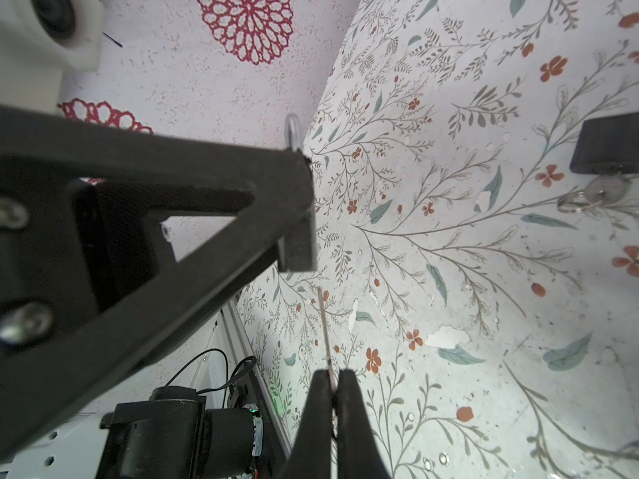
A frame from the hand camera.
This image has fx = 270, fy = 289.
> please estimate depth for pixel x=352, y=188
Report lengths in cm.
33 cm.
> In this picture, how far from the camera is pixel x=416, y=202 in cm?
25 cm.
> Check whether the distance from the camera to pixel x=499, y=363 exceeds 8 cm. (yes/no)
Yes.
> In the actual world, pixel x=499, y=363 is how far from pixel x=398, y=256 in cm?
11 cm.
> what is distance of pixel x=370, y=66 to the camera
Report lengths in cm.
39 cm.
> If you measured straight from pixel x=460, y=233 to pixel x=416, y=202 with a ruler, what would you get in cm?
6 cm.
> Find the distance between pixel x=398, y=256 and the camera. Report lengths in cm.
24 cm.
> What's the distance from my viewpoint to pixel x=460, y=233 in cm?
20 cm.
